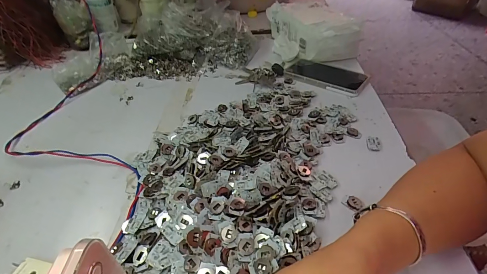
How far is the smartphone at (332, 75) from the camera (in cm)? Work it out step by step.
Edges: (285, 70), (366, 85)
Physical span parallel to the image plane ≈ 17.5 cm
Span in the image = √((366 - 285)² + (85 - 70)²) = 82 px
Focal length ≈ 290 px
Distance from the camera = focal length · physical span / span in the image = 290 · 17.5 / 82 = 61.9 cm
